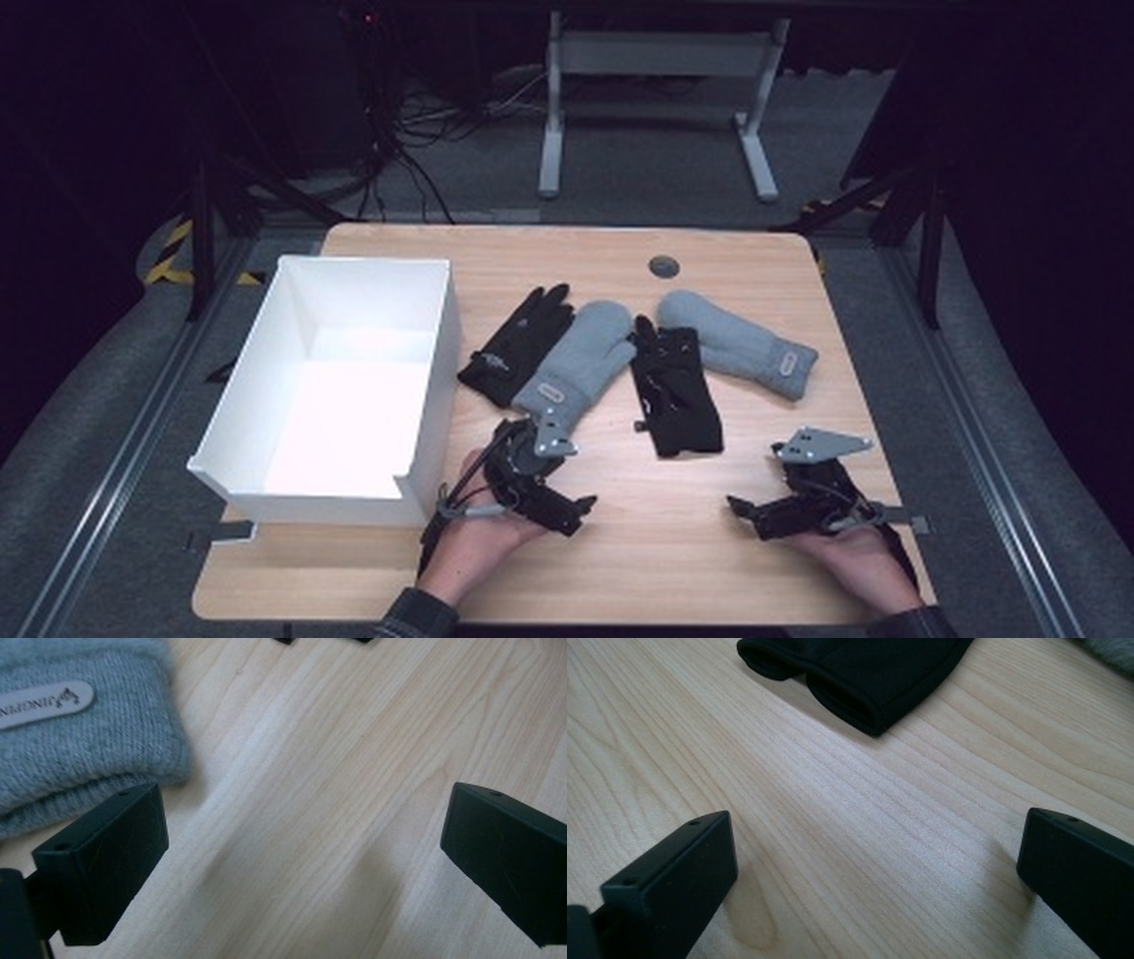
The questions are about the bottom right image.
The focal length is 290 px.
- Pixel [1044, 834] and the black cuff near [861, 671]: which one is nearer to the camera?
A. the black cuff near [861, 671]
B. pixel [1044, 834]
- B
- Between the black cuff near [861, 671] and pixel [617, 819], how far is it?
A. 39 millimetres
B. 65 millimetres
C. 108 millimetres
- C
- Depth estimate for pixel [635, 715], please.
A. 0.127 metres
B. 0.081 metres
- A
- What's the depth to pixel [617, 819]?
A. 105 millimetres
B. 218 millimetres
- A
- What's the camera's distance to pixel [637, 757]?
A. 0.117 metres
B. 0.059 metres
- A
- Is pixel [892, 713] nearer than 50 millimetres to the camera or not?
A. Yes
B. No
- B
